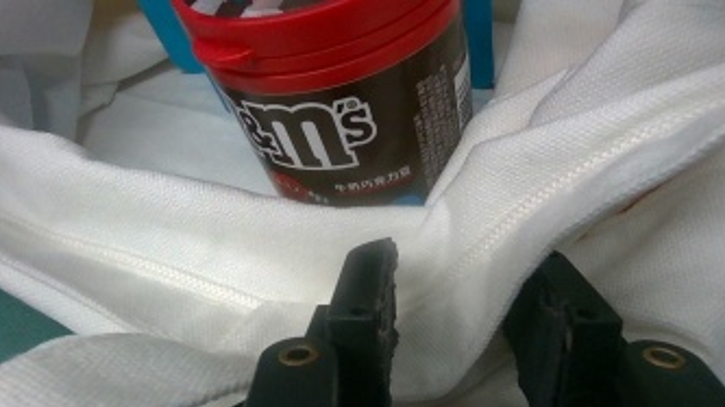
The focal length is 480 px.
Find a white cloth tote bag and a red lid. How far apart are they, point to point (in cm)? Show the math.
White cloth tote bag: pixel (621, 166), depth ~ 7.1 cm
Red lid: pixel (338, 38), depth ~ 8.8 cm
Offset across the image ~ 5.3 cm
Depth offset = 8.8 - 7.1 = 1.7 cm
Straight-line distance = sqrt(offset across the image**2 + depth offset**2) = sqrt(5.3**2 + 1.7**2) = 5.6 cm
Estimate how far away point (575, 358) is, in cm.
6.6
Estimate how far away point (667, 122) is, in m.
0.070
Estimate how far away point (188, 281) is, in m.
0.115
